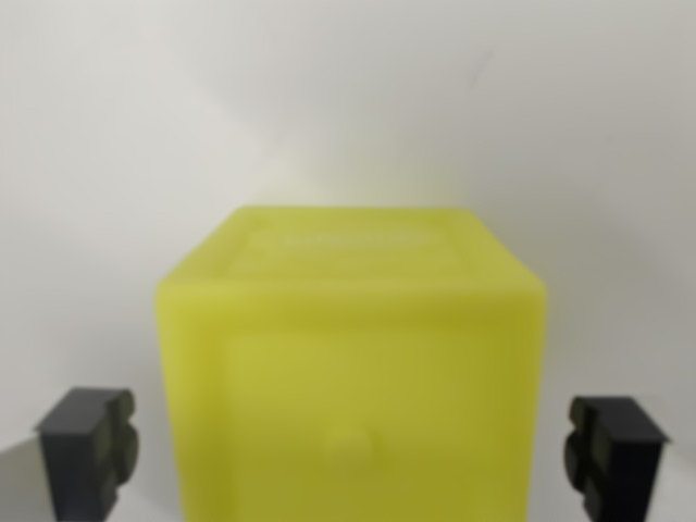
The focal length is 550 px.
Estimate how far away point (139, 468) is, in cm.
14.8
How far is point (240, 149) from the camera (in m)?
0.12
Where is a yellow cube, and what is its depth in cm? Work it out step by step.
Position in the image: (351, 350)
Endpoints: (163, 364), (539, 364)
Size in the image = 539 − 163 = 376 px
Actual size ≈ 5.5 cm
Depth = focal length × actual size / size in the image = 550 × 5.5 / 376 = 8.0 cm
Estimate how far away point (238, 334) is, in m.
0.08
